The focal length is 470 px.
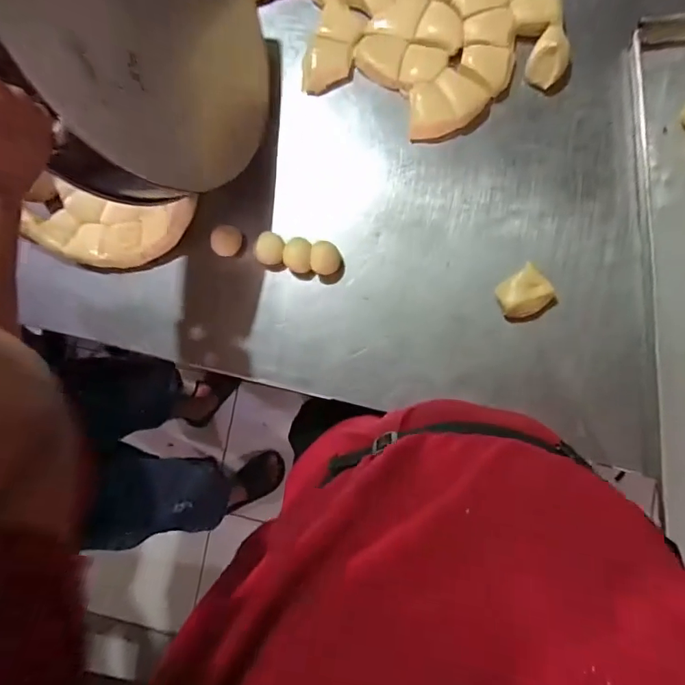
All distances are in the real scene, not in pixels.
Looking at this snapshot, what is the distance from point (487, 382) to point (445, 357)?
0.05m

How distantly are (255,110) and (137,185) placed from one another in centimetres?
17.7

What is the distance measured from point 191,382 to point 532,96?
113.1 cm

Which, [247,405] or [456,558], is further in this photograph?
[247,405]

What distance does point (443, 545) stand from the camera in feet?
0.80

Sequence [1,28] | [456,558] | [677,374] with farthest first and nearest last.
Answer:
[677,374] > [1,28] > [456,558]

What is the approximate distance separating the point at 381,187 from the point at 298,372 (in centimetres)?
24.0

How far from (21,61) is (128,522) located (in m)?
0.66

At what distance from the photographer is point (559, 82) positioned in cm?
53.0

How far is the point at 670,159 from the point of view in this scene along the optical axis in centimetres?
50.2

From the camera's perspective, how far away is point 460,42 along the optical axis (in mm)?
531

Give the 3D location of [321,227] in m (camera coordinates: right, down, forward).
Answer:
(-0.025, -0.137, 0.561)

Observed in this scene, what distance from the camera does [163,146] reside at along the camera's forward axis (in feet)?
1.44

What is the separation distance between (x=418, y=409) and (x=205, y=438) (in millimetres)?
1119

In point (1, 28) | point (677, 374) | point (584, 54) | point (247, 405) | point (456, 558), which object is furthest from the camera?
point (247, 405)

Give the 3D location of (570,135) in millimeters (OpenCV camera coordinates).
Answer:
(256, -232, 529)

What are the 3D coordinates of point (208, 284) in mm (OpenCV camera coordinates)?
(-159, -69, 561)

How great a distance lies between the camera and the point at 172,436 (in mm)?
1354

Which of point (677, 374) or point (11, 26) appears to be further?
point (677, 374)

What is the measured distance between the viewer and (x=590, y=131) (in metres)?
0.53

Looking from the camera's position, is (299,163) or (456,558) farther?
(299,163)

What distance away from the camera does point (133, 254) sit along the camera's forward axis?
1.841 ft

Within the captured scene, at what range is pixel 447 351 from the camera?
518 mm
